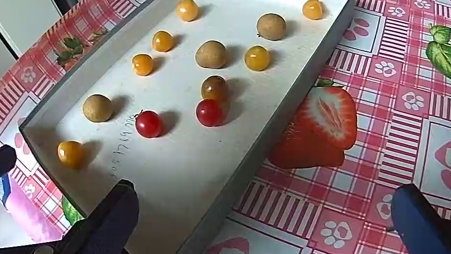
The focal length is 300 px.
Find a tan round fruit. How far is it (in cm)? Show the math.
Position in the image: (212, 55)
Edges: (195, 54), (226, 54)
Apparent size = 226 − 195 = 31 px
Actual size ≈ 2.8 cm
Depth = focal length × actual size ÷ apparent size = 300 × 2.8 ÷ 31 = 27.1 cm
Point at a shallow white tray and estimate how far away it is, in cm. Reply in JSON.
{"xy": [187, 175], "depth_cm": 21.2}
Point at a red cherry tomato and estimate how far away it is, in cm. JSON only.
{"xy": [146, 123], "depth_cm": 22.3}
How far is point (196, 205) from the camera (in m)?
0.198
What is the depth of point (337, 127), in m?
0.226
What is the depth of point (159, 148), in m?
0.228
